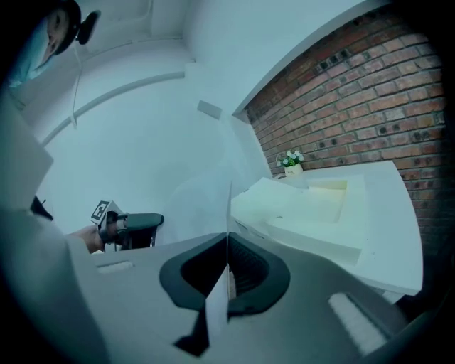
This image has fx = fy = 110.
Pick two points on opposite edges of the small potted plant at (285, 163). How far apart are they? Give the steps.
Actual size ≈ 15.7 cm
Edges: (276, 164), (299, 162)
Size in the image = √((299 - 276)² + (164 - 162)²) = 23 px
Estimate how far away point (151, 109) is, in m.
0.729
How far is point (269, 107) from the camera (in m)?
0.705
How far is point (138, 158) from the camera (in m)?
0.682
